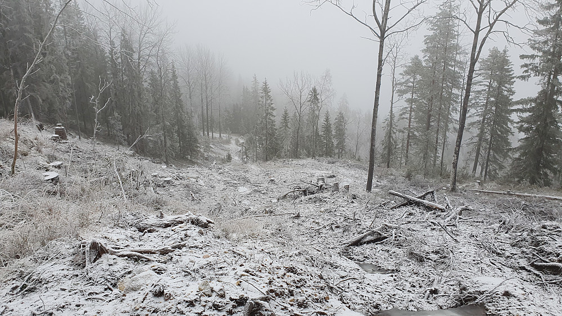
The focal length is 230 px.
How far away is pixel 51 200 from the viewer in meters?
3.77

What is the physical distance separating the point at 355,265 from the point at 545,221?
4.60m

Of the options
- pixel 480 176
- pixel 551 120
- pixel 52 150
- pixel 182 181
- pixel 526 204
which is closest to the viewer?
pixel 526 204

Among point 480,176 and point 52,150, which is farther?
point 480,176

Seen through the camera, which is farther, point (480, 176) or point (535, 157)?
point (480, 176)

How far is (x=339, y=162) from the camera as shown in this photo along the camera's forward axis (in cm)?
2334

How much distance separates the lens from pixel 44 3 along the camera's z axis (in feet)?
71.6

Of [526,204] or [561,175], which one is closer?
[526,204]

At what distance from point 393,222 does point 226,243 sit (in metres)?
3.88

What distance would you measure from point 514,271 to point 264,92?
33675 mm

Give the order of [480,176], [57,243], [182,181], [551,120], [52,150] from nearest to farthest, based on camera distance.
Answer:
[57,243], [52,150], [182,181], [551,120], [480,176]

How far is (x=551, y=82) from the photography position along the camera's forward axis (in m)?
14.8

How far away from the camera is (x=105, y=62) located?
2953 centimetres

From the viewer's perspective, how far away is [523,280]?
10.4ft

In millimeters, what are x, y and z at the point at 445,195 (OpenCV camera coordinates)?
(4805, 1109, 6758)

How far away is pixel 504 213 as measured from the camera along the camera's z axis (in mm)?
5488

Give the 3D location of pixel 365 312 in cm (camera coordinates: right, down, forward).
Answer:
(94, 172, 257)

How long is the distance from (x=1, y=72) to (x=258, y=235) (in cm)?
2894

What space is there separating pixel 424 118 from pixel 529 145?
23.5 feet

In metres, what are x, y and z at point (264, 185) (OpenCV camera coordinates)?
(-0.93, 1.58, 13.37)

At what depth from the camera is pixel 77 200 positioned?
4102 millimetres

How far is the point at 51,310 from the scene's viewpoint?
1.78 m

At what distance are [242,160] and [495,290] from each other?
105 ft
